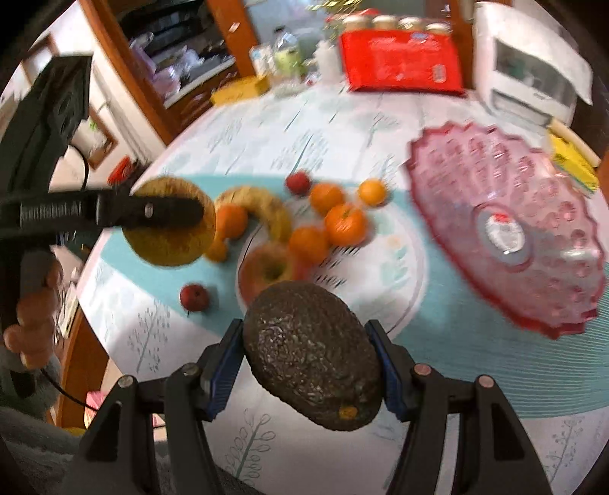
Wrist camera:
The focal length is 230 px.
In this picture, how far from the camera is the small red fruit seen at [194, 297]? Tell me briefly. Looking through the camera, the small red fruit seen at [194, 297] is about 0.222 m away.
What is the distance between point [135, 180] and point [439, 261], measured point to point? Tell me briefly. Measured point to point, point [135, 180] and point [439, 261] are 1.556 m apart.
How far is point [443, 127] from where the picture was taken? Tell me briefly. The depth of point [443, 127] is 0.212 m.
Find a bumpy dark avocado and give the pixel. [310, 356]
